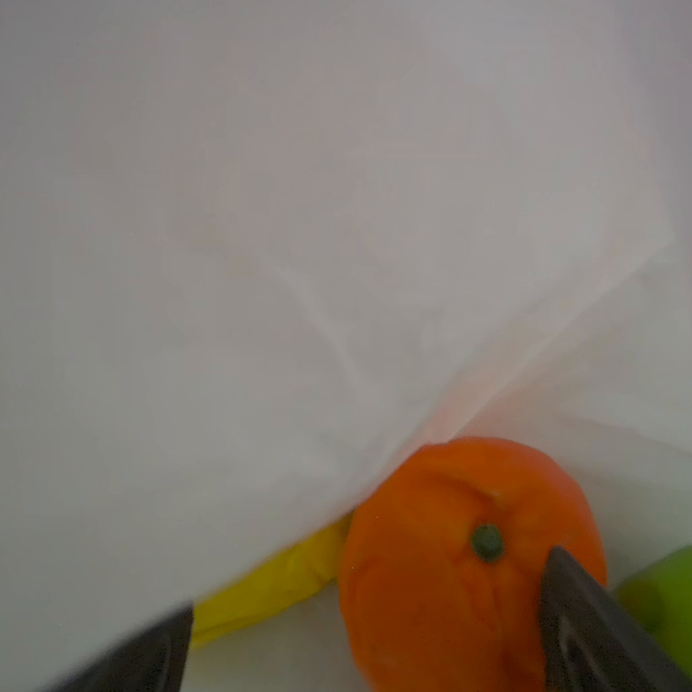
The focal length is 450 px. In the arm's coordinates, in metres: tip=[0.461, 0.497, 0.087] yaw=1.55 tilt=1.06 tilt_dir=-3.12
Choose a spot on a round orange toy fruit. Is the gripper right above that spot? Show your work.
Round orange toy fruit: at (445, 561)
Spot straight below the gripper: (363, 583)
Error right in the picture ≈ 0.019 m
Error up in the picture ≈ 0.002 m
Picture right, in the arm's axes = (cos(yaw), sin(yaw)) = (cos(1.55), sin(1.55)) = (0.021, 1.000)
Picture up, in the arm's axes = (-sin(yaw), cos(yaw)) = (-1.000, 0.021)
Move = error right × picture right + error up × picture up = 0.019 × (0.021, 1.000) + 0.002 × (-1.000, 0.021) = (-0.002, 0.019) m
Goal = tip + move = (0.461, 0.497) + (-0.002, 0.019) = (0.459, 0.516) m
Distance to move = √((-0.002)² + 0.019²) = 0.019 m
Lined up (within 0.02 m)? 0.019 < 0.02, so yes
